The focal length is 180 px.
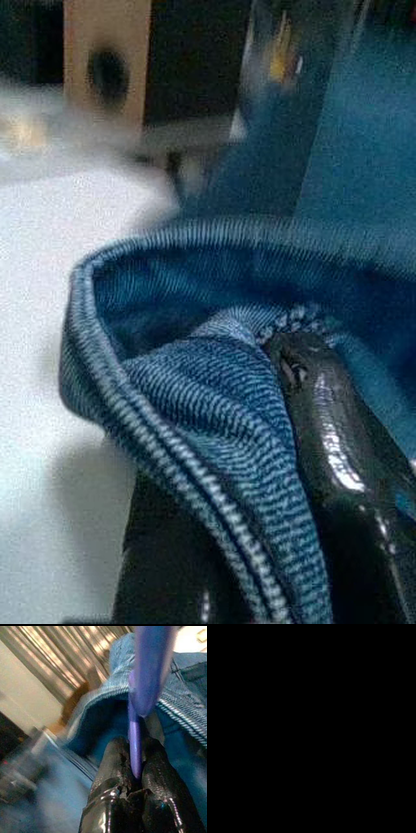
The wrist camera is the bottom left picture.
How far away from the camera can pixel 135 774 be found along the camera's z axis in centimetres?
6.7

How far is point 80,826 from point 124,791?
0.018 m

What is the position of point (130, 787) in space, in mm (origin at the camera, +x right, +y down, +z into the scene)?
(9, 20, 61)

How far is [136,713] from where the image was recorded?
0.229ft

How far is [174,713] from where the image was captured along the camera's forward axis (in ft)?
0.254

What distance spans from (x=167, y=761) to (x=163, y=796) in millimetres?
17

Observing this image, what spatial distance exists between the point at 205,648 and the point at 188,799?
0.706 m

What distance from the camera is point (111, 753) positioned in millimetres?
74

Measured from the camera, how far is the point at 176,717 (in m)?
0.078

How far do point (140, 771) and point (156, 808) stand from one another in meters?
0.016

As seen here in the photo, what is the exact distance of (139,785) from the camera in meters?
0.065

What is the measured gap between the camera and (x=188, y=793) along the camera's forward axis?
6.0cm

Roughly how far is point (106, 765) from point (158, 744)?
0.025m

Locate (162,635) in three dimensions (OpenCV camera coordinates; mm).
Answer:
(17, -27, 50)

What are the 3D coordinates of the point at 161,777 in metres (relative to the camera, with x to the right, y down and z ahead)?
(0.020, 0.017, 0.061)

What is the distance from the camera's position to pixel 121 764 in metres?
0.068

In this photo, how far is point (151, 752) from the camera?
0.072 meters
